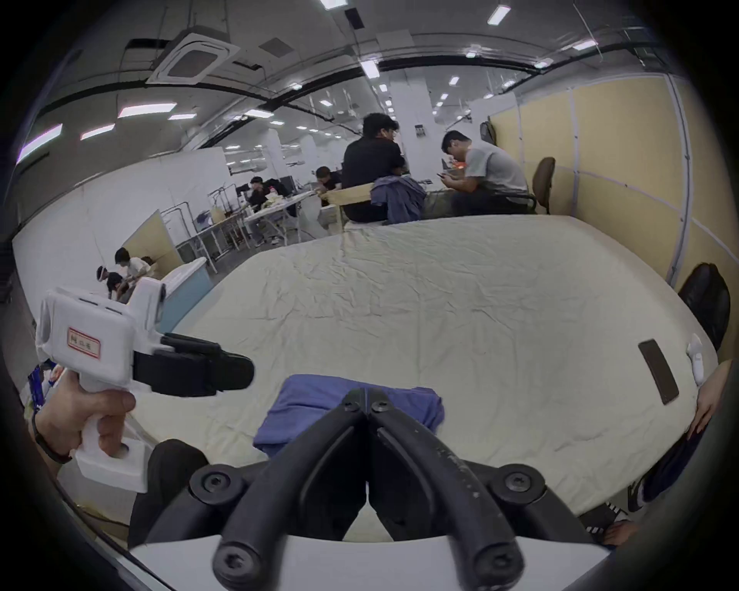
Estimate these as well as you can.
Q1. Which has more distance from the camera: pixel 206,177 or pixel 472,154?
A1. pixel 206,177

Q2. Which has more distance from the camera: pixel 300,412 or pixel 186,259?
A2. pixel 186,259

Q3. Which has more distance from the camera: pixel 326,120 or pixel 270,212?
A3. pixel 326,120

